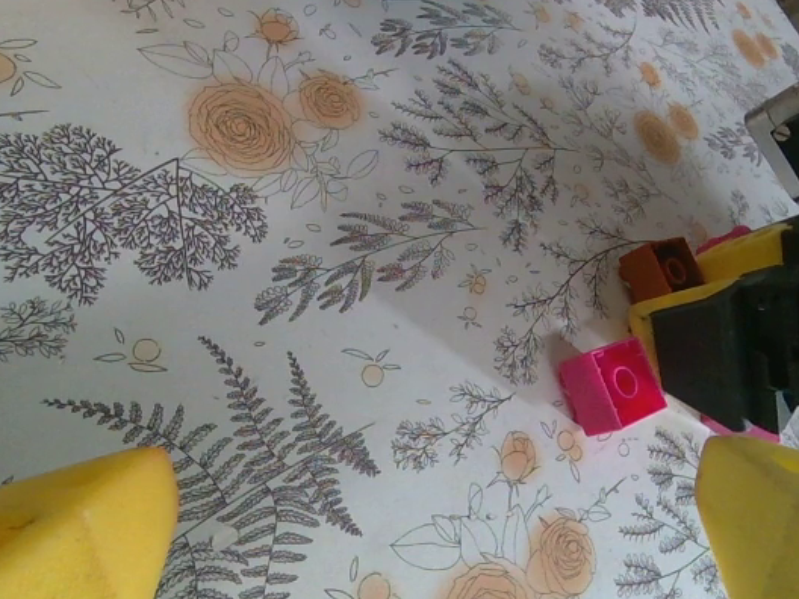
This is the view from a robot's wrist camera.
(1) Does the pink lego @ 609,383 measure over 9.2 centimeters across?
Solution: no
(2) Which way, right or left, should the pink lego @ 609,383 be shifted to be centred horizontally in the image?
Solution: left
